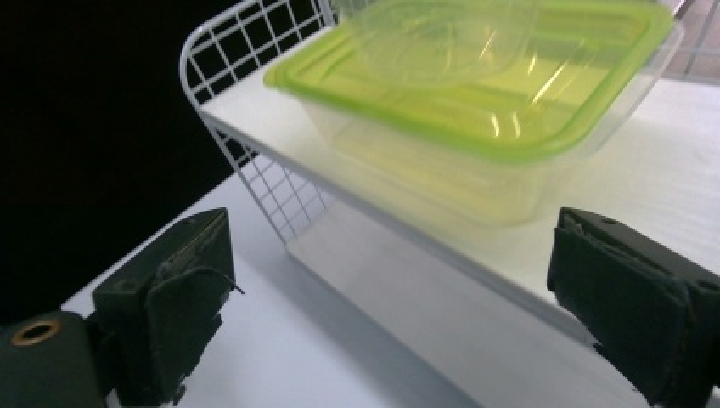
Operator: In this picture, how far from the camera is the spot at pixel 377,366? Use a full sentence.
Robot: The spot at pixel 377,366 lies at roughly 325mm from the camera.
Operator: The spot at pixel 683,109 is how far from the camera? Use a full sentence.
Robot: From the lens, the spot at pixel 683,109 is about 169mm away.
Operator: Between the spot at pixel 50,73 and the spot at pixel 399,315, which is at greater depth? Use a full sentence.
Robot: Of the spot at pixel 50,73 and the spot at pixel 399,315, the one farther from the camera is the spot at pixel 50,73.
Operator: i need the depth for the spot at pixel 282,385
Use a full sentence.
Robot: The spot at pixel 282,385 appears at a camera distance of 336mm.
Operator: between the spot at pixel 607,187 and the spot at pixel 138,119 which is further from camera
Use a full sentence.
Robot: Between the spot at pixel 607,187 and the spot at pixel 138,119, the more distant from the lens is the spot at pixel 138,119.
